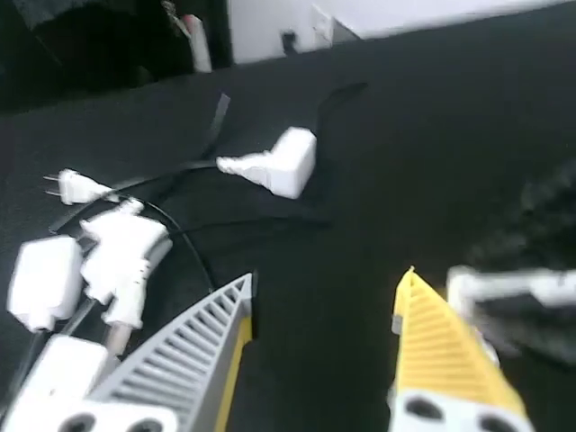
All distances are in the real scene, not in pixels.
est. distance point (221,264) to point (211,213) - 0.039 m
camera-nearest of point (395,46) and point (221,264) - Point (221,264)
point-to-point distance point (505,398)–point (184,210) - 0.227 m
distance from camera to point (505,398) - 0.078 m
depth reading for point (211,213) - 0.272 m
